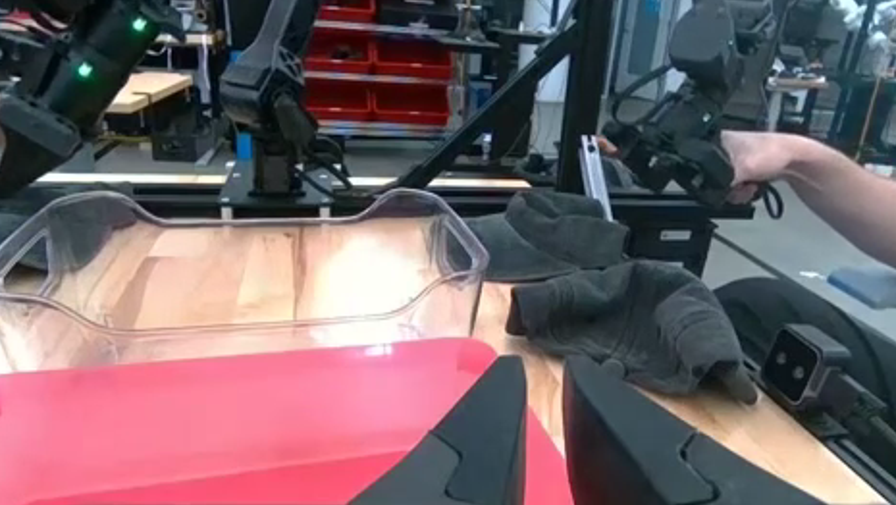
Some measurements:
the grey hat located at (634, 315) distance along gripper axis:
13.8 inches.
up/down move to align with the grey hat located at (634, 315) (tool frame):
Down: 5.3 inches.
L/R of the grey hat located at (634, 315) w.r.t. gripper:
Right.
